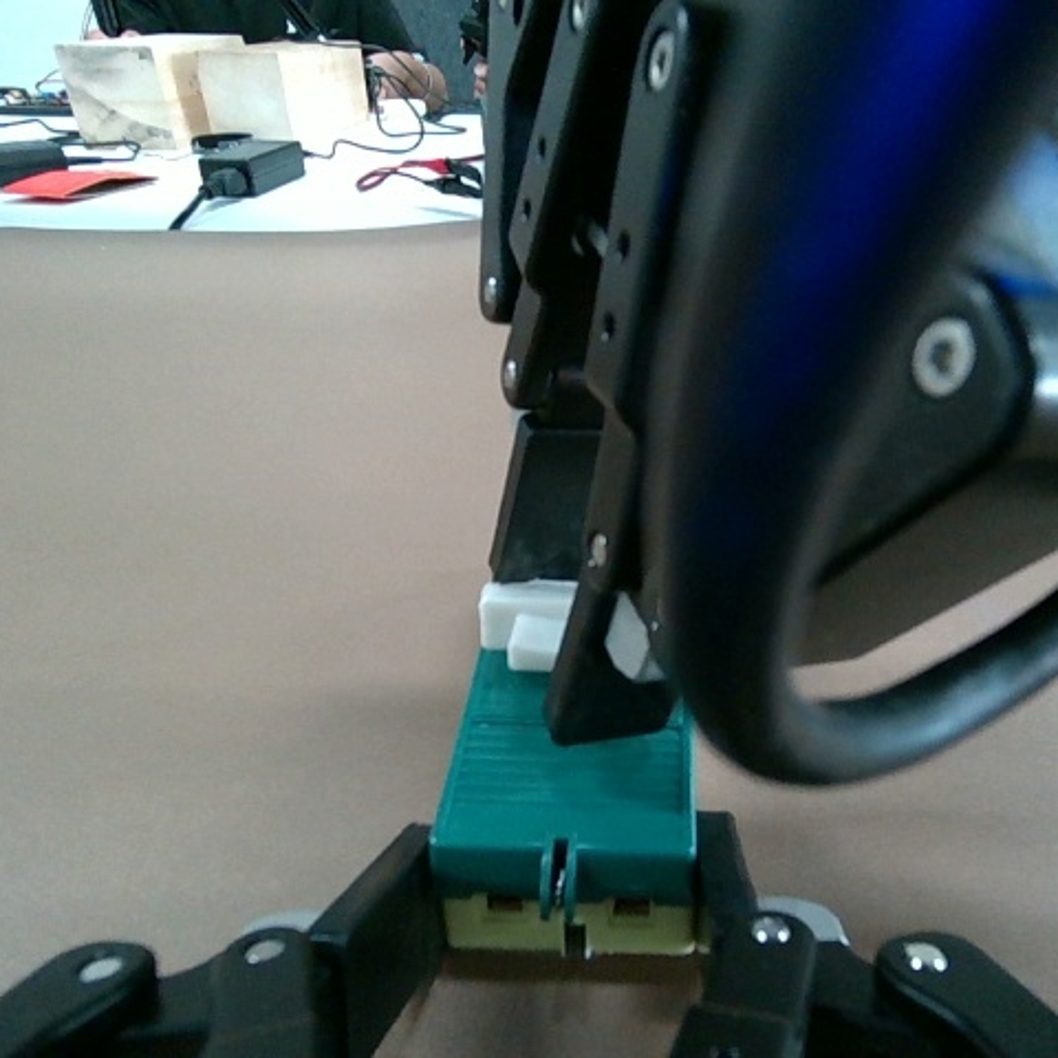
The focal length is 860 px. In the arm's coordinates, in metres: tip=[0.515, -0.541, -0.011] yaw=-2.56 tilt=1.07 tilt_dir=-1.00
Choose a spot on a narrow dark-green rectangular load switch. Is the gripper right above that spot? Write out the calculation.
Narrow dark-green rectangular load switch: pixel (569, 799)
Where the gripper would land: (566, 861)
Error right in the image: about 0.001 m
Error up in the image: about -0.011 m (as if seen from straight overhead; perspective puts the point's pixel above the landing spot)
Image right, in the arm's axes = (cos(yaw), sin(yaw)) = (cos(-2.56), sin(-2.56)) = (-0.836, -0.549)
Image up, in the arm's axes = (-sin(yaw), cos(yaw)) = (0.549, -0.836)
Move = error right * image right + error up * image up = 0.001 * (-0.836, -0.549) + (-0.011) * (0.549, -0.836) = (-0.007, 0.009) m
Target = tip + move = (0.515, -0.541) + (-0.007, 0.009) = (0.508, -0.532) m
Distance to move = sqrt((-0.007)^2 + 0.009^2) = 0.011 m
Lined up (within 0.02 m)? 0.011 < 0.02, so yes
